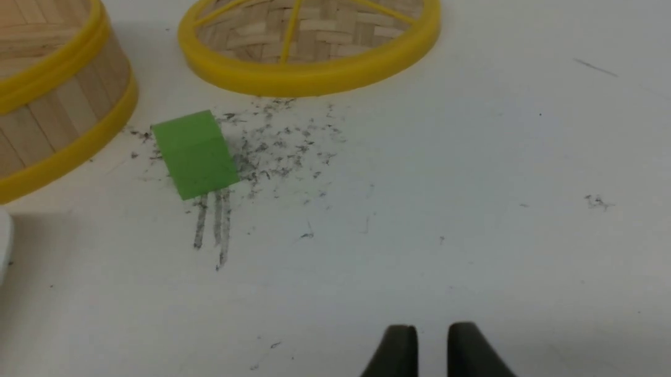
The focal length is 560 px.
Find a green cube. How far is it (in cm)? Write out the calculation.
Location: (190, 140)
Opposite edges: (181, 117), (210, 191)
Size in the image = sqrt((210 - 181)^2 + (191 - 117)^2) = 79 px
Physical size ≈ 4.2 cm
Distance = focal length * physical size / size in the image = 560 * 4.2 / 79 = 29.8 cm
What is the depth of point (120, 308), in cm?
25.8
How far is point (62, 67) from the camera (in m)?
0.309
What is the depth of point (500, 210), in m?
0.282
